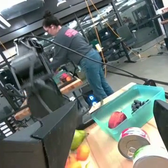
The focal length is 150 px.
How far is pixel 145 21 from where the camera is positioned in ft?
15.883

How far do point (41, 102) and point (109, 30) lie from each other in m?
4.930

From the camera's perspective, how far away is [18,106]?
1.871 m

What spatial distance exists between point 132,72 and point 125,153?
3.606m

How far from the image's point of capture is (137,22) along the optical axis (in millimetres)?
4845

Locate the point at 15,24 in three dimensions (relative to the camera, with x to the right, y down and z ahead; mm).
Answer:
(-2025, -1786, 4832)

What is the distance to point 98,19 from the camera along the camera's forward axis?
15.812ft

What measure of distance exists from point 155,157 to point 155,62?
12.159ft

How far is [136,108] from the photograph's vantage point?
56.2cm

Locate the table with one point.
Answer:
(157, 132)

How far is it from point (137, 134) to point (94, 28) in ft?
15.813

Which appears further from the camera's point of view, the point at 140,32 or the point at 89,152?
the point at 140,32

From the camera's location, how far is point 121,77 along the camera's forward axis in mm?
3853

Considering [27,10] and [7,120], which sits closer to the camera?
[7,120]

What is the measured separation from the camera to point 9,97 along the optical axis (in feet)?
5.926

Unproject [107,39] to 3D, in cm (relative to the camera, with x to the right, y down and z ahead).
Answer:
(74.4, -139.2, 469.2)

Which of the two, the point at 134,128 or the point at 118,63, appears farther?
the point at 118,63

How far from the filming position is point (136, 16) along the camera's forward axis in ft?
15.770
